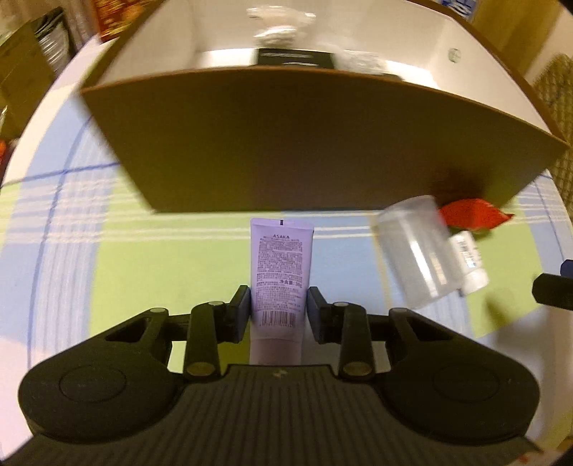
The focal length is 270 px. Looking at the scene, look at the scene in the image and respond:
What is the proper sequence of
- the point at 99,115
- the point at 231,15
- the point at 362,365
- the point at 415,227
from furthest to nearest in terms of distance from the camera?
the point at 231,15 → the point at 415,227 → the point at 99,115 → the point at 362,365

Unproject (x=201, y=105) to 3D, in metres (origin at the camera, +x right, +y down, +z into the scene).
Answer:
(-0.033, -0.052, 0.101)

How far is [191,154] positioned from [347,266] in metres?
0.12

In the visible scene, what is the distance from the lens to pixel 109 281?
0.540 ft

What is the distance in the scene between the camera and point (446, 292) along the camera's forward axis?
15.5 cm

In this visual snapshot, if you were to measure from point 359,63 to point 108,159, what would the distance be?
0.27 meters

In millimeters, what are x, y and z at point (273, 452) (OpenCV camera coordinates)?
(-1, 41, 36)

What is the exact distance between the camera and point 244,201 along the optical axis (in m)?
0.18

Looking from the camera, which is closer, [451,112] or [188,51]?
[451,112]

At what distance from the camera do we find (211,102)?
100 millimetres

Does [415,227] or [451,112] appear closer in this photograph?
[451,112]

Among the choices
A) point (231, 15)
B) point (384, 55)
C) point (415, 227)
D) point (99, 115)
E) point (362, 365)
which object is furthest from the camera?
point (384, 55)

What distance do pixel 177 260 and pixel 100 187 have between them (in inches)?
4.20

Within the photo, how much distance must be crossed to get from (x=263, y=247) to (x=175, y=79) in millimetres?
83

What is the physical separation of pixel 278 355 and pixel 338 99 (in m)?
0.12

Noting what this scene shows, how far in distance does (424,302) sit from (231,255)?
5.37 inches

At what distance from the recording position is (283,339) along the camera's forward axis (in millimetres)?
122

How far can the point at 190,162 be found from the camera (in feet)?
0.45

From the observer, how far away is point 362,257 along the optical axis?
186 millimetres

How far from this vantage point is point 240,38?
0.27 meters

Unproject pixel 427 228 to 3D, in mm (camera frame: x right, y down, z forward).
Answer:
(106, 0, 172)

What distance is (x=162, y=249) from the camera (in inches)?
7.02

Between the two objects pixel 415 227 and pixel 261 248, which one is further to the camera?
pixel 415 227
